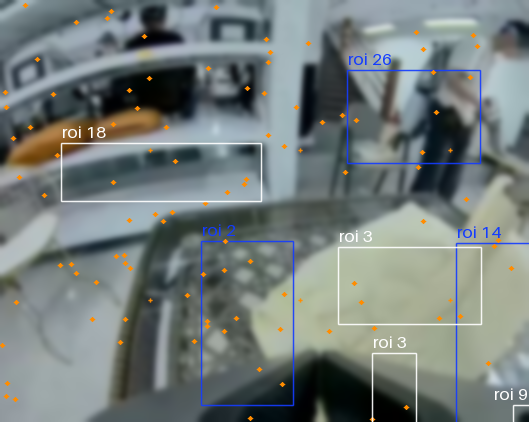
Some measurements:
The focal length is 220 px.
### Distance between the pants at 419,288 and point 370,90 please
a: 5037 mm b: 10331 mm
a: 5037 mm

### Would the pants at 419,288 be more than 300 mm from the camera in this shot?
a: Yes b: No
b: No

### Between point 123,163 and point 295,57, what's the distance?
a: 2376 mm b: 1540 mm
b: 1540 mm

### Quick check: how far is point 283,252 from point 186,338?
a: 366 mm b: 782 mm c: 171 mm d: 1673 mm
c: 171 mm

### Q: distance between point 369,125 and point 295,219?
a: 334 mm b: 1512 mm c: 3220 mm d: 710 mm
b: 1512 mm

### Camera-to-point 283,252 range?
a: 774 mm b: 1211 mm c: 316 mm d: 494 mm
c: 316 mm

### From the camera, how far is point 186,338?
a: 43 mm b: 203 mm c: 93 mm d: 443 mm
b: 203 mm

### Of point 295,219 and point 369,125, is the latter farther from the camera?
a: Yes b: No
a: Yes

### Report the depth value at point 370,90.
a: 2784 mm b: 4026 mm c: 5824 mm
b: 4026 mm

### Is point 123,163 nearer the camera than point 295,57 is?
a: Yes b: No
b: No

